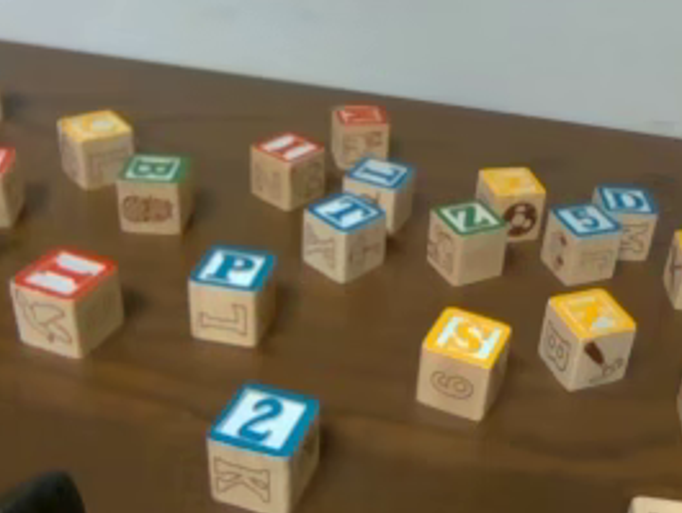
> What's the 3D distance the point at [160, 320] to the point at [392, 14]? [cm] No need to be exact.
30 centimetres
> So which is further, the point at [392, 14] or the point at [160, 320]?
the point at [392, 14]
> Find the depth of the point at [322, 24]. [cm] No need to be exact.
60 centimetres
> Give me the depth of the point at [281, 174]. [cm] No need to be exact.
46 centimetres
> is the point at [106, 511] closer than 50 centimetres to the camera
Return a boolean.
true
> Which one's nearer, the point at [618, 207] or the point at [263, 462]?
the point at [263, 462]
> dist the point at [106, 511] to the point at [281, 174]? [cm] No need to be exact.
21 centimetres
